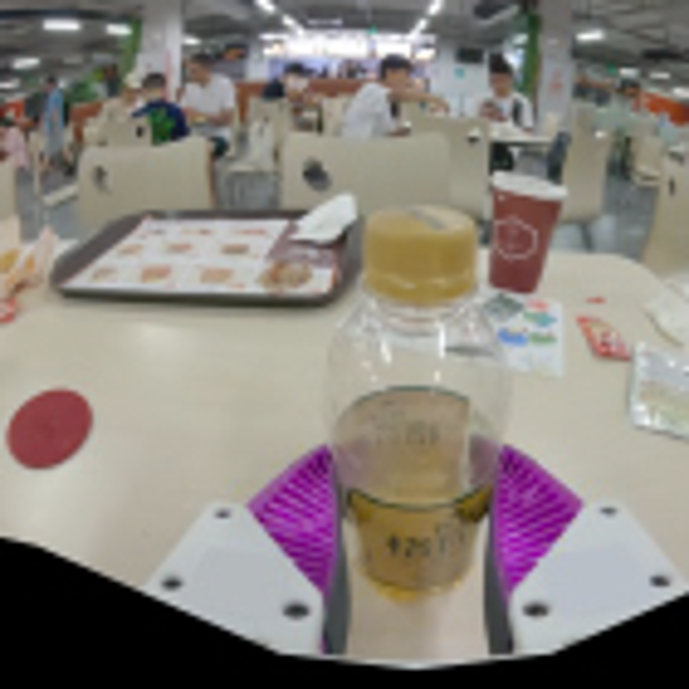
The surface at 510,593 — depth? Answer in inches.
About 2.7 in

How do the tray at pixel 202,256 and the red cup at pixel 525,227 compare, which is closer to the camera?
The red cup

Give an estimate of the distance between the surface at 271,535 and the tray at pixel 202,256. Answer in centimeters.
About 49.2 cm

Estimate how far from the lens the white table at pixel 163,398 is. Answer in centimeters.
About 31.6 cm

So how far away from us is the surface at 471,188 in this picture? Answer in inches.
About 62.8 in

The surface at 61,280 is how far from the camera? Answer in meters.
About 0.466 m

